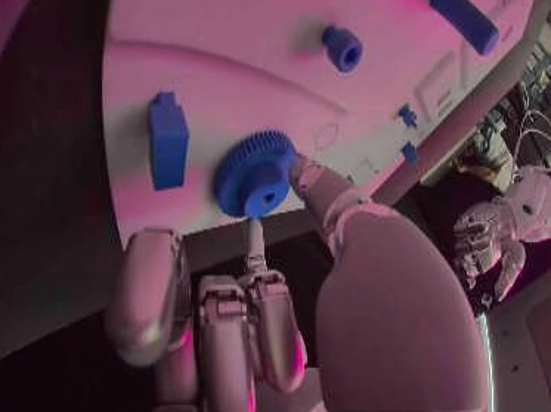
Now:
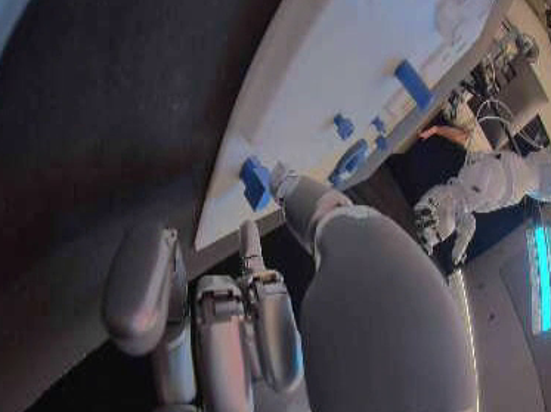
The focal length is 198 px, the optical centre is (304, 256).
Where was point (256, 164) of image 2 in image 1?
[170, 104]
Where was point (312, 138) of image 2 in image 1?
[285, 72]
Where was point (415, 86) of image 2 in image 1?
[464, 12]
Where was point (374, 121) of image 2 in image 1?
[402, 112]
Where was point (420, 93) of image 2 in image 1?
[472, 25]
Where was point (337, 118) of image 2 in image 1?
[330, 37]
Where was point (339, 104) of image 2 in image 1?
[330, 6]
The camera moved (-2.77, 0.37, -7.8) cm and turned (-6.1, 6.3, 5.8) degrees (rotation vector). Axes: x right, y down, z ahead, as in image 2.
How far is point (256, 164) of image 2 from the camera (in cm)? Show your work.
In image 1: (170, 104)
Lens distortion: too large to triangulate
Depth: about 12.2 cm
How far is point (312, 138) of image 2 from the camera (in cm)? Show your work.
In image 1: (285, 72)
Lens distortion: too large to triangulate
Depth: about 13.9 cm
